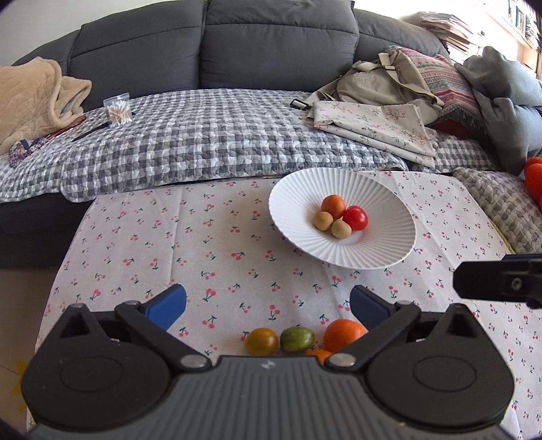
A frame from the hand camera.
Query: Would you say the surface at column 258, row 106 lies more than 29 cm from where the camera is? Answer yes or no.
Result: Yes.
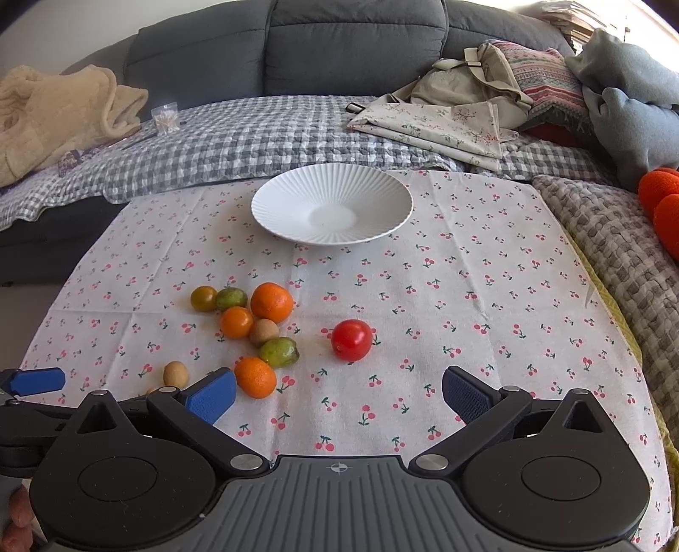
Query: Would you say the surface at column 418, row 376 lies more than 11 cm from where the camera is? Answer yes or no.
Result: Yes.
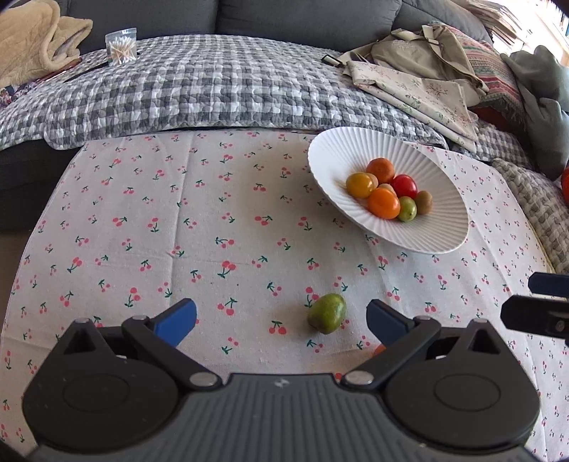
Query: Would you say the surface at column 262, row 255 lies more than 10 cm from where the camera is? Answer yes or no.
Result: Yes.
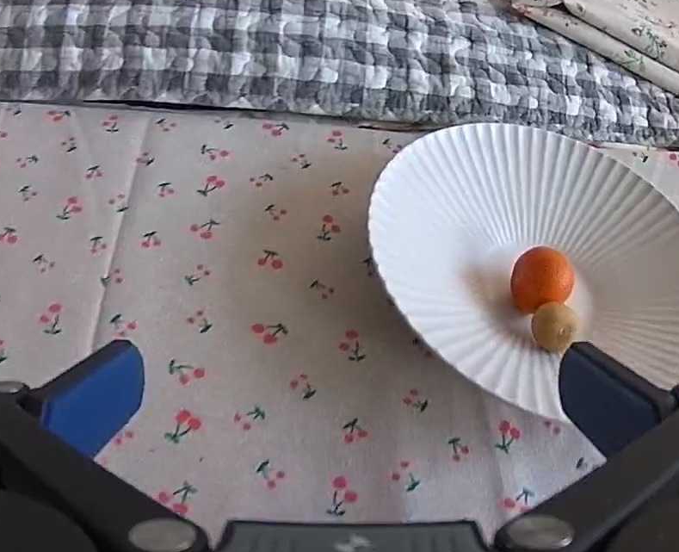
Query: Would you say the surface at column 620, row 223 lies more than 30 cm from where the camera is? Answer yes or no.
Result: Yes.
